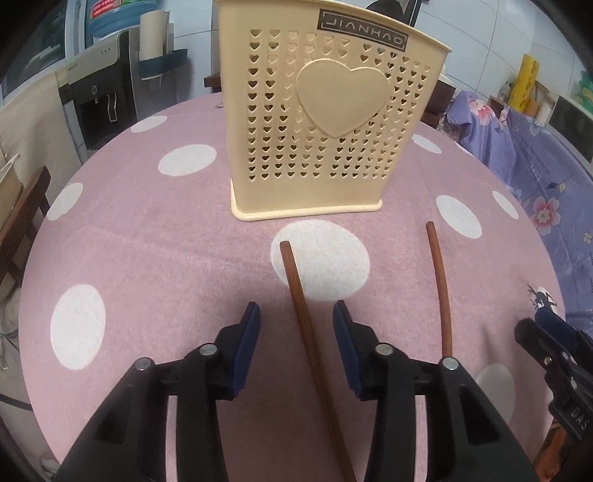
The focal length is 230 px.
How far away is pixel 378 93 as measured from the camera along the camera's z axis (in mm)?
105

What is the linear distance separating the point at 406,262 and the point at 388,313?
4.9 cm

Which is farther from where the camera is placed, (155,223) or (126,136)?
(126,136)

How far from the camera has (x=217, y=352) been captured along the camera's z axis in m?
0.074

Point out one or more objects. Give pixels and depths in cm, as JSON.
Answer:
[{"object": "cream heart-pierced holder", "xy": [326, 122], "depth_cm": 11.9}]

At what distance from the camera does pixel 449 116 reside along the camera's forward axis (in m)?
0.527

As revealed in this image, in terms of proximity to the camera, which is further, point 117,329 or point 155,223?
point 155,223

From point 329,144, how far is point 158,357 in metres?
0.168

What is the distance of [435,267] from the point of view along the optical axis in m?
0.164

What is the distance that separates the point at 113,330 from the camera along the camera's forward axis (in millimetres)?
106

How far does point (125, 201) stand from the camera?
0.176m

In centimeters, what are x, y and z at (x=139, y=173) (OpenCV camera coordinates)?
(-18.0, -8.6, 20.4)

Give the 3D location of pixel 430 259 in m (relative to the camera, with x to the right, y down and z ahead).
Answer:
(0.113, 0.009, 0.170)

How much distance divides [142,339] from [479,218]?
36.3 cm

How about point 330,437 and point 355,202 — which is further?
point 355,202

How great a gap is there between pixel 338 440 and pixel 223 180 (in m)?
0.222

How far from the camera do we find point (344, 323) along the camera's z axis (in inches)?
3.79

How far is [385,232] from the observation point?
182 mm
